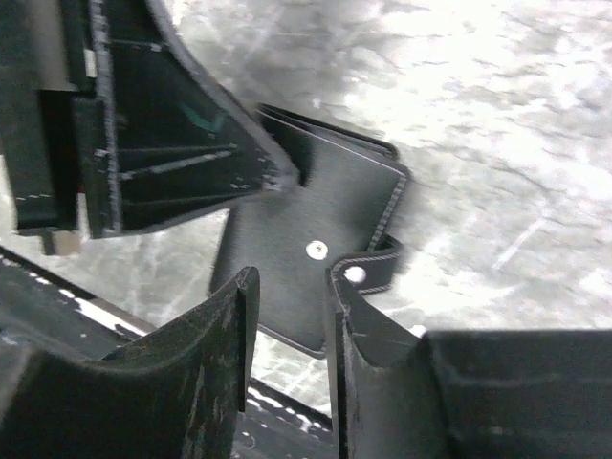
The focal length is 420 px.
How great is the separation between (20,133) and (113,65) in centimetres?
3.3

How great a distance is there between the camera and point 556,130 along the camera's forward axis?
6.74 inches

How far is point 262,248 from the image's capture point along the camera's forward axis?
209 mm

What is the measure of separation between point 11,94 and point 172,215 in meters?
0.065

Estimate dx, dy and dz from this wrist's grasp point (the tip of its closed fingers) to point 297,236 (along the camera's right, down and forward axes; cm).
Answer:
(0.1, -1.4, 5.2)

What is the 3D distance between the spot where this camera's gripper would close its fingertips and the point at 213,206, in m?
0.043

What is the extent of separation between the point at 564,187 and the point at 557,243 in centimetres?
2.5

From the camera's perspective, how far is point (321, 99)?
7.80 inches

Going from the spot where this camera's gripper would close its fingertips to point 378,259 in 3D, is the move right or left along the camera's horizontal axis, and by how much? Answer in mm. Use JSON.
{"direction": "right", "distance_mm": 38}

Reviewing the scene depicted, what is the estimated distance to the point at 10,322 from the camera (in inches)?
12.02

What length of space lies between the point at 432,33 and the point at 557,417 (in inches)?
7.08

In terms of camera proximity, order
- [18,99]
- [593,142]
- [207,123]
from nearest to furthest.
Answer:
[18,99]
[207,123]
[593,142]

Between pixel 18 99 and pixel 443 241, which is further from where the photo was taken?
pixel 443 241

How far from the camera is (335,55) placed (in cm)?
19.1

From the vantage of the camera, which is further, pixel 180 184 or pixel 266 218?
pixel 266 218

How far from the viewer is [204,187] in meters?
0.161

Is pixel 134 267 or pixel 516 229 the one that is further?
pixel 134 267

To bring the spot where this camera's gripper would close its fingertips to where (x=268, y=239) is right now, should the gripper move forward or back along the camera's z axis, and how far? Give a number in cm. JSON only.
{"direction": "forward", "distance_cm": 5.8}

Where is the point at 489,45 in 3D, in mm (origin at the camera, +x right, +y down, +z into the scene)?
(76, -77, 171)

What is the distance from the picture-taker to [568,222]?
7.01 inches

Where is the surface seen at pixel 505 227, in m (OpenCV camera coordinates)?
(0.090, -0.001, 0.187)

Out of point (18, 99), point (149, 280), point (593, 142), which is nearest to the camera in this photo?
point (18, 99)

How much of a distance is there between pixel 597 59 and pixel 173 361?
187mm

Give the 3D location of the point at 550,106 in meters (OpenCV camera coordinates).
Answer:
(0.101, -0.051, 0.170)

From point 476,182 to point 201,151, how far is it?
120 millimetres

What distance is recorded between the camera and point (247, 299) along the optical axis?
0.121 m

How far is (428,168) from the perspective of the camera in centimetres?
19.1
